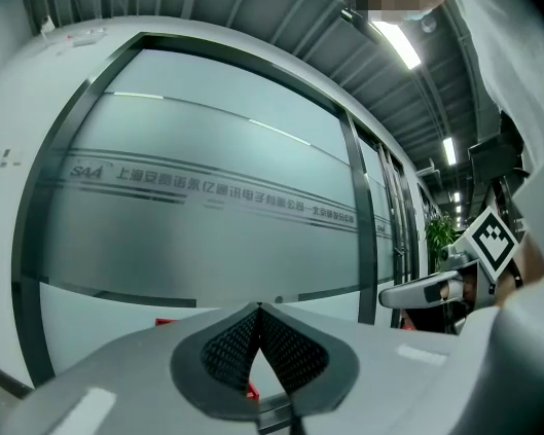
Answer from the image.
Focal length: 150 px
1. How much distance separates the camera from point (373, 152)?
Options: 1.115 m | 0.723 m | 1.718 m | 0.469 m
1.718 m
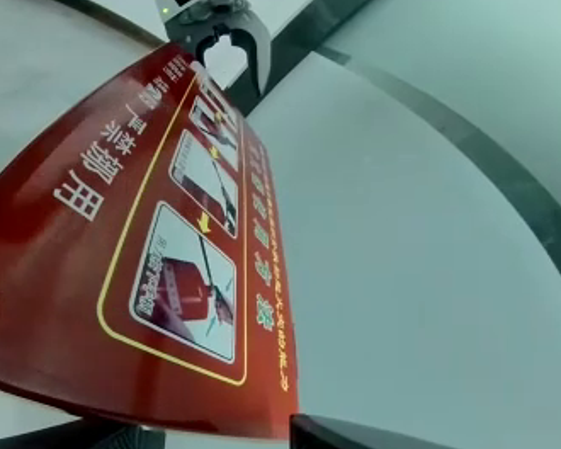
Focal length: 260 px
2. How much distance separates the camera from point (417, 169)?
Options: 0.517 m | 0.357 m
0.357 m
